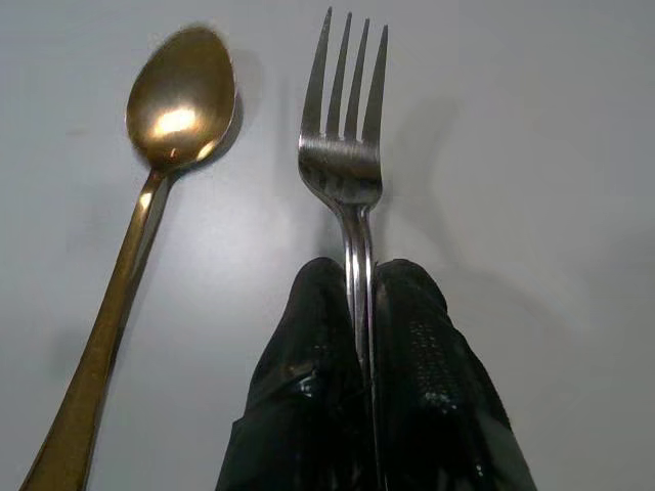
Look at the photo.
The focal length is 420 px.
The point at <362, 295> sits 96 mm from the camera.
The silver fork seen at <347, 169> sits 113 mm from the camera.
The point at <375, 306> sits 85 mm from the camera.
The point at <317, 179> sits 110 mm from the camera.
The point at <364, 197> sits 109 mm from the camera.
